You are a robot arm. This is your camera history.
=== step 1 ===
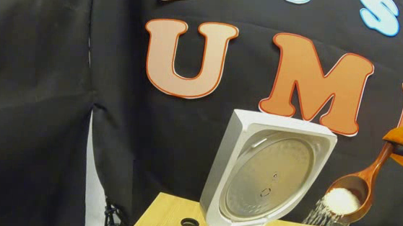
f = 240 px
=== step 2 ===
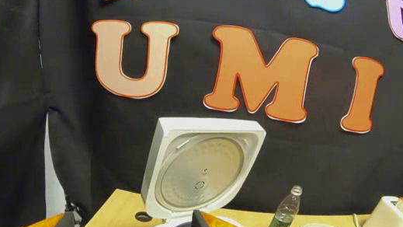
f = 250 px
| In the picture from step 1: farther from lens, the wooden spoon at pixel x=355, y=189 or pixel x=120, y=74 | pixel x=120, y=74 |
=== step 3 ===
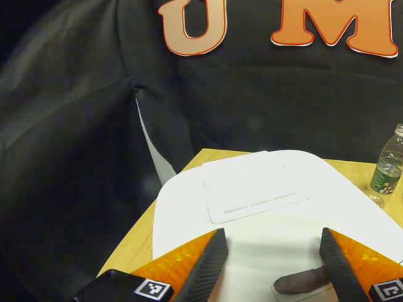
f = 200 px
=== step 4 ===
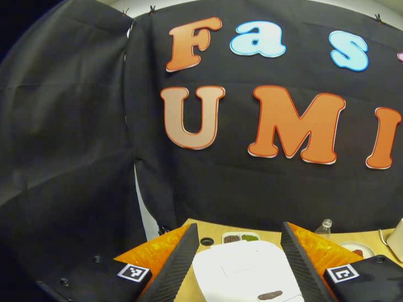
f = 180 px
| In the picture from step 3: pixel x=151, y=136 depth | 38.1 in |
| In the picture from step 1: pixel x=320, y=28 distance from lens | 25.5 in |
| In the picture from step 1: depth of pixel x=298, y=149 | 14.2 in |
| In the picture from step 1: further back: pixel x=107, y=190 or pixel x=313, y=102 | pixel x=107, y=190 |
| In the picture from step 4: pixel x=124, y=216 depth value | 34.9 in |
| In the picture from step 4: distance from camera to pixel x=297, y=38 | 19.5 in |
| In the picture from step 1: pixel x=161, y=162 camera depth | 34.0 in |
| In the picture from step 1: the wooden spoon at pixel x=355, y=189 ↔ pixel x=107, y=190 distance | 38.8 in |
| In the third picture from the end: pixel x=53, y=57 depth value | 32.5 in |
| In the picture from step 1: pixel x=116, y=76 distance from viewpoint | 33.4 in |
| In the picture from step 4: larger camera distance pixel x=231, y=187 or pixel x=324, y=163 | pixel x=231, y=187 |
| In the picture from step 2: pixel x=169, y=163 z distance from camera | 16.4 in |
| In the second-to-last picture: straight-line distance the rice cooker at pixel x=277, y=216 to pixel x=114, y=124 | 31.3 in |
